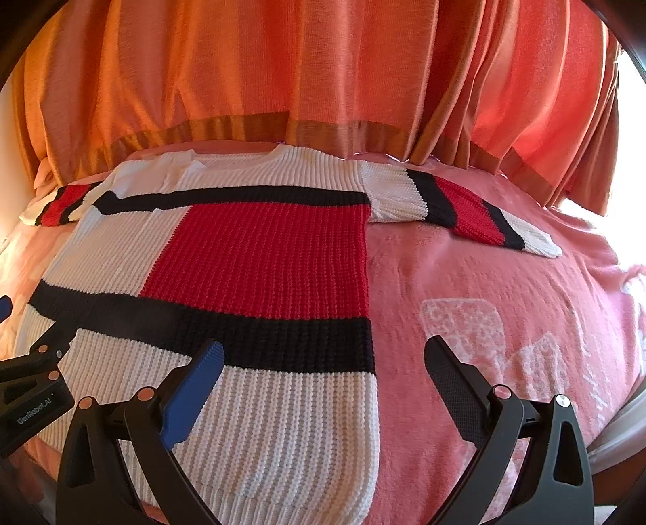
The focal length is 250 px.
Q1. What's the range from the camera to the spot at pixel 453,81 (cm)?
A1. 30.3 cm.

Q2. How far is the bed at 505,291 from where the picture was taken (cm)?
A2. Approximately 25.3 cm.

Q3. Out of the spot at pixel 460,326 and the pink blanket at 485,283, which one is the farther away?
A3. It's the pink blanket at 485,283.

